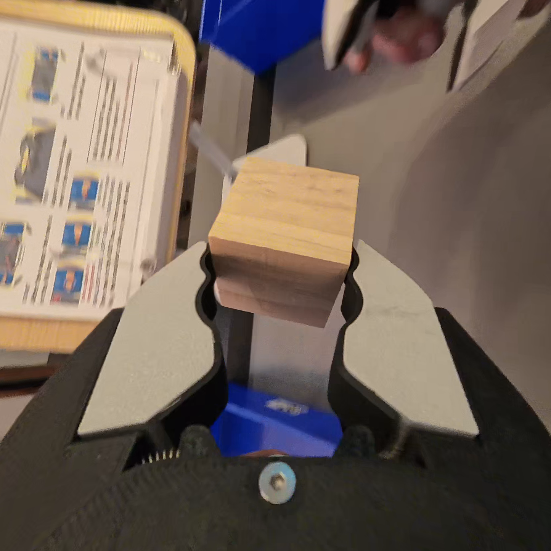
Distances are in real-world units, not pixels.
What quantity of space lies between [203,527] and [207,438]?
15mm

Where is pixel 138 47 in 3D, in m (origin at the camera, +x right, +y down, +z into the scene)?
(-0.137, -0.230, 0.307)

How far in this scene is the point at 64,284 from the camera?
276 millimetres

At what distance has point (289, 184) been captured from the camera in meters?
0.13

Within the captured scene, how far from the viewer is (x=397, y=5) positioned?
177mm

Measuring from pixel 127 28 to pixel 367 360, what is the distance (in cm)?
40.3

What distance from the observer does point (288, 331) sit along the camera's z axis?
0.38 m

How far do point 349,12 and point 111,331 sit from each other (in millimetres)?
168

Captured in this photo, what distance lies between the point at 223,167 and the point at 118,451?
41.2cm

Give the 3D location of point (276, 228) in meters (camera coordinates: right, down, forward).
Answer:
(0.001, -0.017, 0.112)

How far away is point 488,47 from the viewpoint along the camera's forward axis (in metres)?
0.13

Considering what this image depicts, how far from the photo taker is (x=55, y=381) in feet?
0.23

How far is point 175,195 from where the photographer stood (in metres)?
0.30

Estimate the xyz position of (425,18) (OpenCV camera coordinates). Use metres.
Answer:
(0.089, -0.151, 0.176)

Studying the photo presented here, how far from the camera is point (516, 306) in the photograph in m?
0.24

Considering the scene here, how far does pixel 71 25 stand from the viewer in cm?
30.9

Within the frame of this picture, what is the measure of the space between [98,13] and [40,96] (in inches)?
4.21

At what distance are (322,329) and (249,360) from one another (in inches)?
4.88
